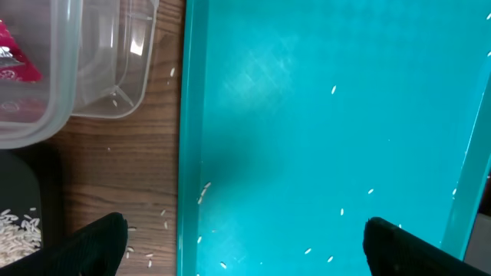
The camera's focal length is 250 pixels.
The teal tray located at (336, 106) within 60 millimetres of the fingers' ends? no
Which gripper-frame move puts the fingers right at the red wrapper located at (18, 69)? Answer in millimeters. 128 to the left, 46 up, 70 forward
